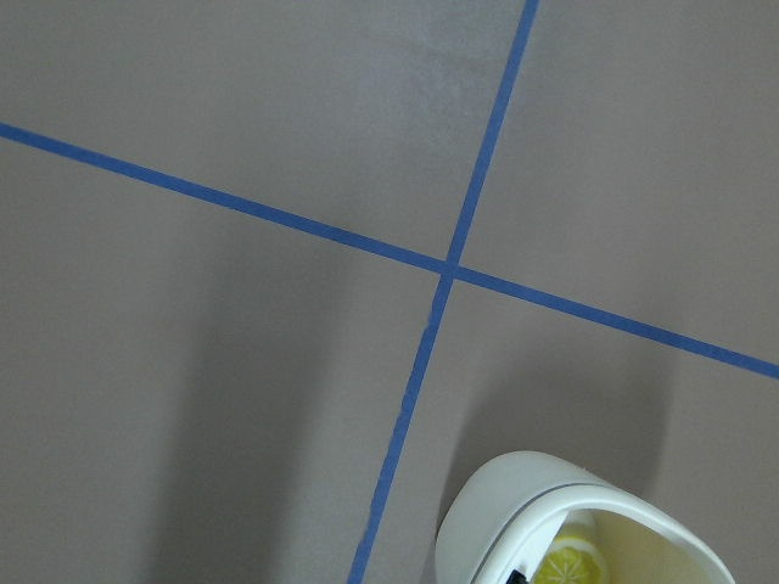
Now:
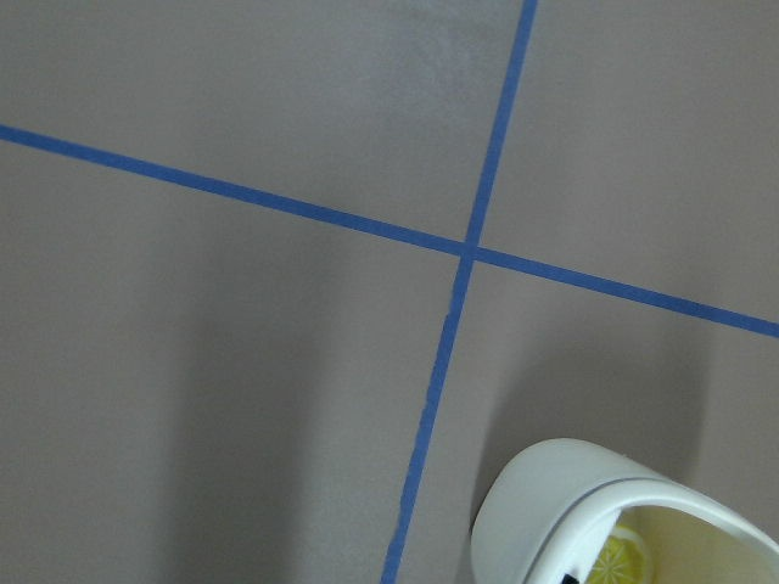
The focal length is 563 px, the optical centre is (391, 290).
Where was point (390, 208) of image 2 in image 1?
[377, 225]
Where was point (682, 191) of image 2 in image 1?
[652, 225]
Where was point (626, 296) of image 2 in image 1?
[595, 320]
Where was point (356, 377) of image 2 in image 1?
[336, 383]
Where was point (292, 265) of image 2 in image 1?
[282, 273]
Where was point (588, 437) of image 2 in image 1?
[554, 452]
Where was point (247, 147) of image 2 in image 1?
[247, 161]
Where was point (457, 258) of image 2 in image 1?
[437, 275]
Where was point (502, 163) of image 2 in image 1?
[484, 189]
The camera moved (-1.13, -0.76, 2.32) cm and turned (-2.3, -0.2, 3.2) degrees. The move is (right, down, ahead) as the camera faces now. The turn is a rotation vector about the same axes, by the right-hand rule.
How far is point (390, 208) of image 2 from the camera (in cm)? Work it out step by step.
In image 1: (377, 225)
Lens distortion: small
With the camera's turn undone = (377, 225) rotated by (2.3, 0.2, -3.2) degrees = (375, 203)
Shift in x = 375 - 390 = -15 px
Pixels from centre = 375 - 391 = -16 px
Depth = (focal length * move right - pixels from centre * move ahead) / shift = (563 * (-1.13) - (-16) * 2.32) / (-15) = (-636.19 - (-37.12)) / (-15) = -599.07 / (-15) = 39.9 cm
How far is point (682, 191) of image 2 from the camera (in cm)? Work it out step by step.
In image 1: (652, 225)
Lens distortion: small
With the camera's turn undone = (652, 225) rotated by (2.3, 0.2, -3.2) degrees = (651, 187)
Shift in x = 651 - 682 = -31 px
Pixels from centre = 651 - 391 = 260 px
Depth = (focal length * move right - pixels from centre * move ahead) / shift = (563 * (-1.13) - 260 * 2.32) / (-31) = (-636.19 - 603.2) / (-31) = -1239.39 / (-31) = 40.0 cm
